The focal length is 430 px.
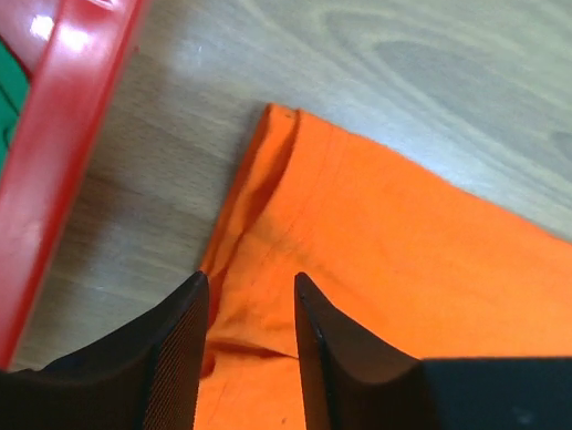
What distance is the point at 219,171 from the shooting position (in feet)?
0.566

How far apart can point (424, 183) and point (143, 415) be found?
153 mm

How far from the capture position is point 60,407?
44 millimetres

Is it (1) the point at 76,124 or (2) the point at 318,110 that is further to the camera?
(2) the point at 318,110

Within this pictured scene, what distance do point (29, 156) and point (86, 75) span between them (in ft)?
0.068

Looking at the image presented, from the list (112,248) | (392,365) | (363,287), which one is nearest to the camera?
(392,365)

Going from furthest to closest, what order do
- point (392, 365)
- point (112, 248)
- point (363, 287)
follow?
point (363, 287) → point (112, 248) → point (392, 365)

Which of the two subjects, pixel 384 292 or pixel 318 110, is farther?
pixel 384 292

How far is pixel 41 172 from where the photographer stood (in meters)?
0.089

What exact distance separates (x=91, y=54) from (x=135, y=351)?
0.191 feet

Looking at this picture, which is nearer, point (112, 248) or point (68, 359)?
point (68, 359)

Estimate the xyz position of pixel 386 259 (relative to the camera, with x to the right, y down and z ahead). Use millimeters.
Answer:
(44, 20, 193)

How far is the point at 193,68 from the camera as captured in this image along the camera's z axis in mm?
162

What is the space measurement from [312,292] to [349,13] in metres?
0.111

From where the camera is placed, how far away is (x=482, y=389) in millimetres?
32

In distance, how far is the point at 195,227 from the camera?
17.5 cm

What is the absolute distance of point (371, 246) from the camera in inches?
7.47

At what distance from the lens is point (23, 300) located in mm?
95

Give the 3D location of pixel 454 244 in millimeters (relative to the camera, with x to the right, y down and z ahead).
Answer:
(77, 13, 201)

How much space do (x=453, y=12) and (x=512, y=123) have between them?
0.183 ft

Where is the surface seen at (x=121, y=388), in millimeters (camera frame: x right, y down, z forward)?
(-24, 25, 60)

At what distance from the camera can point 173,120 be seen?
164 mm

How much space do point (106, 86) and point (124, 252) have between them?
9.8cm
